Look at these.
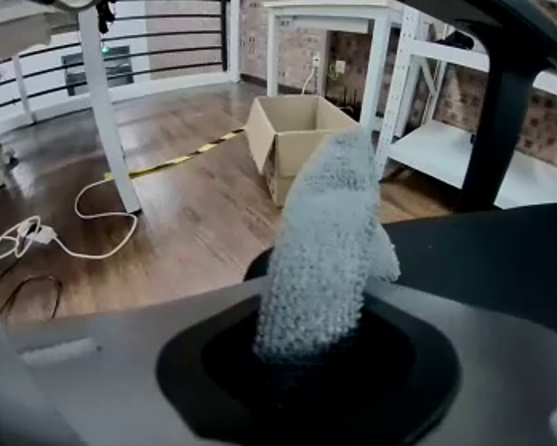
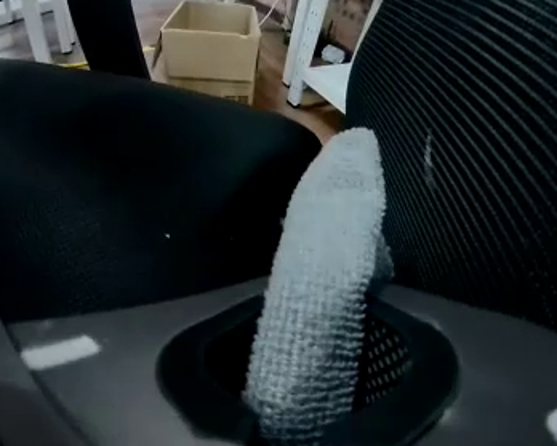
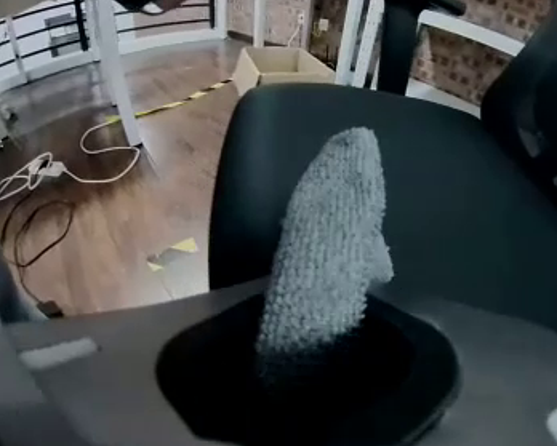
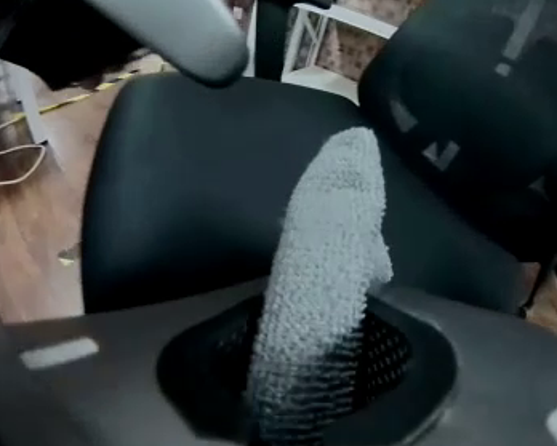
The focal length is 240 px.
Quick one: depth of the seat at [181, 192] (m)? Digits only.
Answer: 0.19
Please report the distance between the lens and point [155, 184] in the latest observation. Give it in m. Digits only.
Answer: 0.19
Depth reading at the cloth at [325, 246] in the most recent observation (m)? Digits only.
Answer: 0.08
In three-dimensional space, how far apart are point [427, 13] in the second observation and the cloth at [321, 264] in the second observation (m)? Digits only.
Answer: 0.12
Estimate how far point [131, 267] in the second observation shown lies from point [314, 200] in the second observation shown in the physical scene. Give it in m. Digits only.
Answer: 0.09
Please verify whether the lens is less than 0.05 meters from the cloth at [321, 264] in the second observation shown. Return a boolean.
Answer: False
